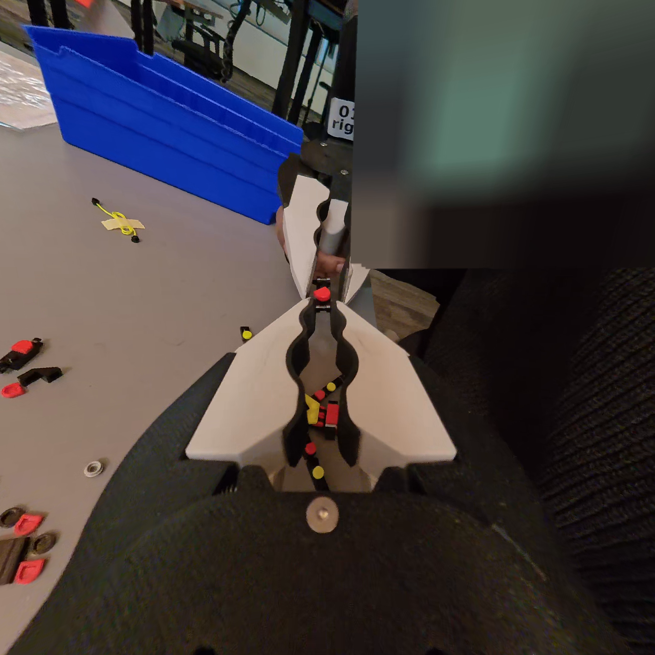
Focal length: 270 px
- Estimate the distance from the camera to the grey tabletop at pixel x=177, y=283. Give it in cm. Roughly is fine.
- 27 cm.
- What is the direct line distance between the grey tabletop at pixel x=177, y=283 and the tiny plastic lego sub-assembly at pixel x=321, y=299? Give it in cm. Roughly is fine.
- Estimated: 19 cm.
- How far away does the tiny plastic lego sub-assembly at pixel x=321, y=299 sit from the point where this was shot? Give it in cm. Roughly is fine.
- That's 14 cm.
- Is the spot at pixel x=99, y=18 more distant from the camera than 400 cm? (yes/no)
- no
